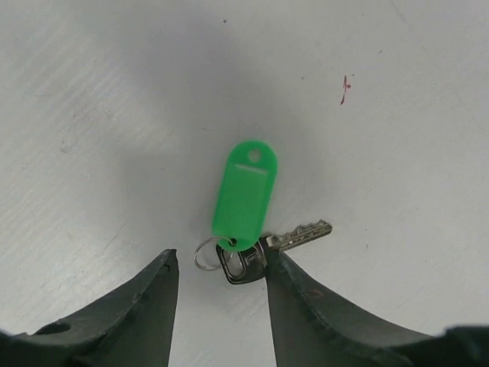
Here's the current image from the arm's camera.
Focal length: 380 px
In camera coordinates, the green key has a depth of 162mm.
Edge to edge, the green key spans 22mm.
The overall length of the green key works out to 49mm.
